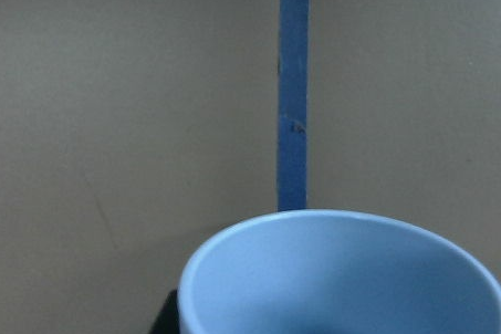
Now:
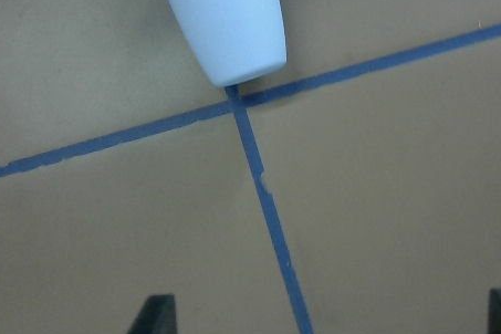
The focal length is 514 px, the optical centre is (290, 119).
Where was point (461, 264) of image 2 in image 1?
out of view
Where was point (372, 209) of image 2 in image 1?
out of view
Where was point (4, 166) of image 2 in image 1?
out of view
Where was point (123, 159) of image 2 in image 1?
out of view
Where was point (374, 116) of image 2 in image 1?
out of view
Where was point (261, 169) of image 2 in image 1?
out of view
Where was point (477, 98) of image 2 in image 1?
out of view
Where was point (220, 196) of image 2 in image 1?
out of view
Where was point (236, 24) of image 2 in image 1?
out of view
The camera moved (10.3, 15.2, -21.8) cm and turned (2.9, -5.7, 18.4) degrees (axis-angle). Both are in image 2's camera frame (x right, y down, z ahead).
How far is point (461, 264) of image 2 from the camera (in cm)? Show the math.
Match in image 1: out of view, so can't triangulate
Depth ≈ 38.3 cm
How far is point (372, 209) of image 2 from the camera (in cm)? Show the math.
Match in image 1: out of view, so can't triangulate
Depth ≈ 38.3 cm
